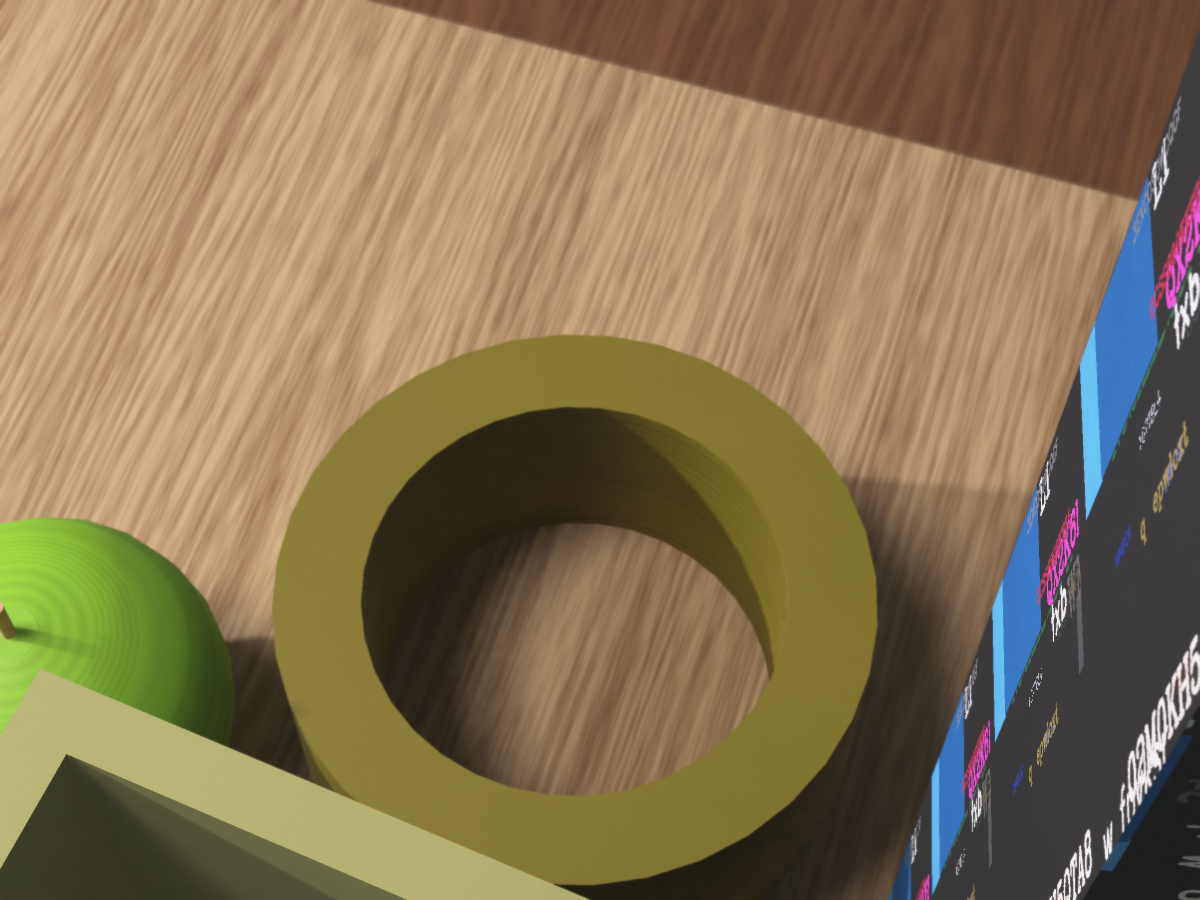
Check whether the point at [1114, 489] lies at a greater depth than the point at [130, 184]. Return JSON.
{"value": false}

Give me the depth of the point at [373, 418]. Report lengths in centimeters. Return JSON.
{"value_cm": 43.3}

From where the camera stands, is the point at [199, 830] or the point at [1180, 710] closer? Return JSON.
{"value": "point at [1180, 710]"}

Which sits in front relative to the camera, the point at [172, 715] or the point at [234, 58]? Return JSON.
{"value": "point at [172, 715]"}

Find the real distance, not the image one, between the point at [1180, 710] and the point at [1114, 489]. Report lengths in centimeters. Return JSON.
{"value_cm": 4.0}

